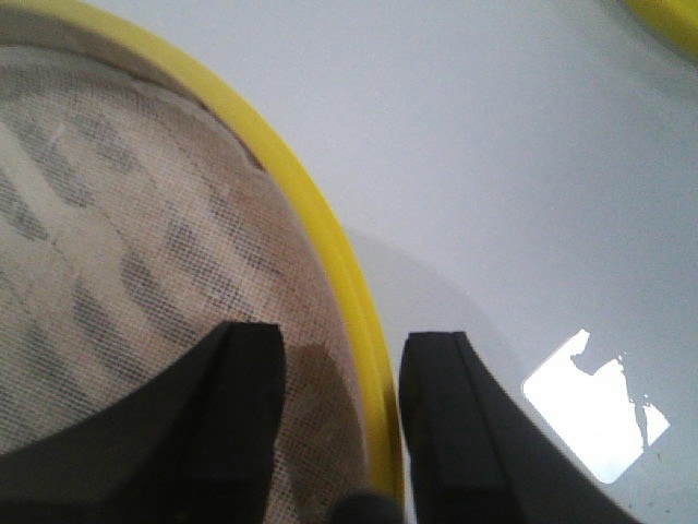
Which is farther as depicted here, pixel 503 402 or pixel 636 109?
pixel 636 109

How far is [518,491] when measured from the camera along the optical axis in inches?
2.70

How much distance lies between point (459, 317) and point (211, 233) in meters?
0.124

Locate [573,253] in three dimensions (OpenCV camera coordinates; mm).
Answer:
(99, 7, 238)

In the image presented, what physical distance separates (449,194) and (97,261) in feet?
0.495

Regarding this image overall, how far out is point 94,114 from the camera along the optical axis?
154 millimetres

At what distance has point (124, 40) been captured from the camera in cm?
14.0

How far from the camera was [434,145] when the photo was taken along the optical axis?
0.248m

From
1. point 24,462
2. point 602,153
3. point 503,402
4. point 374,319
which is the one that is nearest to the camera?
point 24,462

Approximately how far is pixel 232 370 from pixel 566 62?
229 millimetres

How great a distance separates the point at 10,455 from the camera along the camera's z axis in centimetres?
6.7

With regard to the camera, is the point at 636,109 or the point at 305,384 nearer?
the point at 305,384

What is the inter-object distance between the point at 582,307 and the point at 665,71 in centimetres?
12.1

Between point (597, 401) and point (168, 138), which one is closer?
point (168, 138)

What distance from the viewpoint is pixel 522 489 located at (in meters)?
0.069

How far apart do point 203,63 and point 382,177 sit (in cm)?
10.1

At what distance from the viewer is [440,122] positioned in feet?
0.820

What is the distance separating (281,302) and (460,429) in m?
0.078

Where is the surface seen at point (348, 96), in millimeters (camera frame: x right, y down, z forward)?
(-1, -67, 253)

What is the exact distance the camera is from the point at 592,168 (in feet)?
0.805

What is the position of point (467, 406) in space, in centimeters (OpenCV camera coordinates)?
(1.9, 2.8, 8.8)

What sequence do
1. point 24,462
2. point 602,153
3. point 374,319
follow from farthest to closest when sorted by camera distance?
point 602,153, point 374,319, point 24,462

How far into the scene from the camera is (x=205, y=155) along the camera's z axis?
15.4cm
